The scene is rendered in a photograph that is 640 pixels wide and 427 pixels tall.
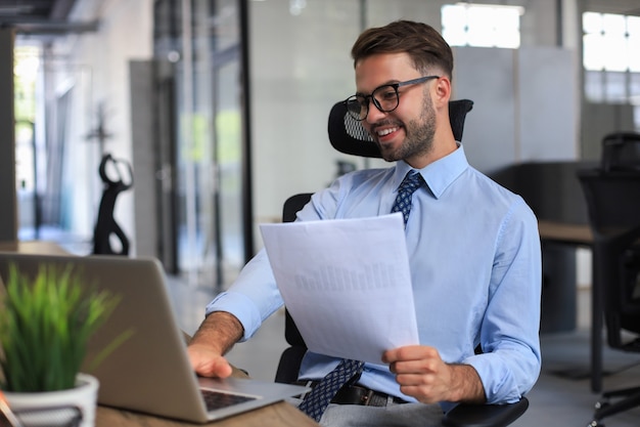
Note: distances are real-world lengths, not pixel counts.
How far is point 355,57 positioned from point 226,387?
2.68 ft

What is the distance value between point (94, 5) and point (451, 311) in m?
13.0

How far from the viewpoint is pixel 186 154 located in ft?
30.8

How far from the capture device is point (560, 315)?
5625 millimetres

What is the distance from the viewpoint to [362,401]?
5.53 feet

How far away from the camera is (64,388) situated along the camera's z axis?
840 mm

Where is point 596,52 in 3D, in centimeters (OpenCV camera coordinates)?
(217, -126, 688)

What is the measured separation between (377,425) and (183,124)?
8178 millimetres

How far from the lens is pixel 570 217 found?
5.99 meters

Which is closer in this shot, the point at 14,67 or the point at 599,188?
the point at 599,188

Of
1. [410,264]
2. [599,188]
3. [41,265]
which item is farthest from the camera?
[599,188]

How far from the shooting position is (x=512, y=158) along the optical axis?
5727 millimetres

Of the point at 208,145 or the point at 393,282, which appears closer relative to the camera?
the point at 393,282

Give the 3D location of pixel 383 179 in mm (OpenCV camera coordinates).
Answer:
(140, -74, 1918)

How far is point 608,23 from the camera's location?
639cm

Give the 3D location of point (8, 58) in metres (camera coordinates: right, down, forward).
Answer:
(-1.58, -0.79, 4.47)

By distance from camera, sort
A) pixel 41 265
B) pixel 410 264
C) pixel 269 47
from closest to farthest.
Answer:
pixel 41 265 < pixel 410 264 < pixel 269 47

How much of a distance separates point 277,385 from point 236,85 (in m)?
6.21

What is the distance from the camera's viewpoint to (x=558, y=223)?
580 centimetres

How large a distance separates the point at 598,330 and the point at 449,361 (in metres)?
2.68

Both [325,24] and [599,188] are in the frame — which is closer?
[599,188]

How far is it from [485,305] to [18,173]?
11.4 feet

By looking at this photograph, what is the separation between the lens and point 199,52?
28.7ft
